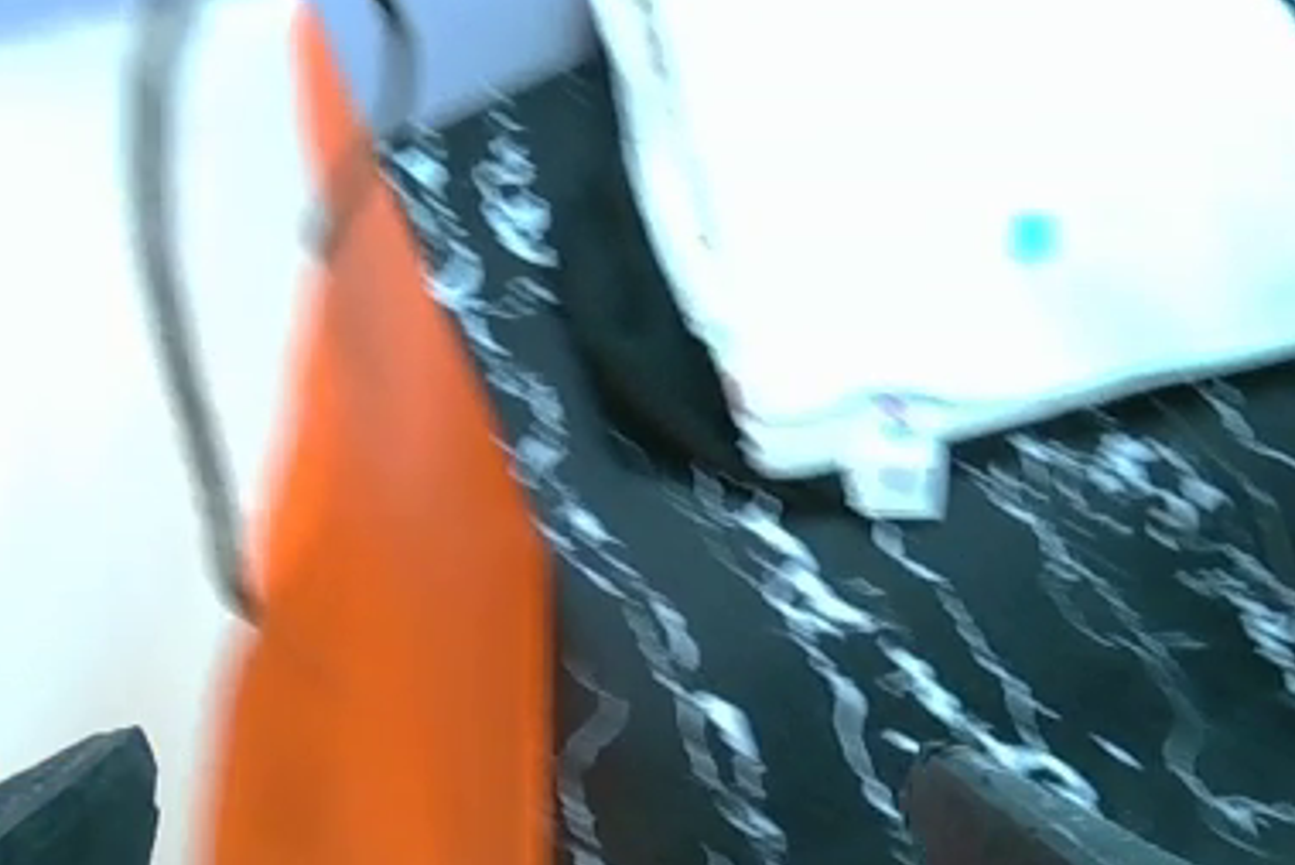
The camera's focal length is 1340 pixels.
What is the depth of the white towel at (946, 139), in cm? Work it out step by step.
True size ~ 26.1 cm
Edge pixels: (659, 258), (1279, 3)
Size in pixels = sqrt((1279 - 659)**2 + (258 - 3)**2) = 670 px
Depth = focal length * true size / size in pixels = 1340 * 26.1 / 670 = 52.2 cm
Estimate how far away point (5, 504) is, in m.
0.25
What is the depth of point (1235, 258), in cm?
49.9
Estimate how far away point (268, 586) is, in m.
0.23
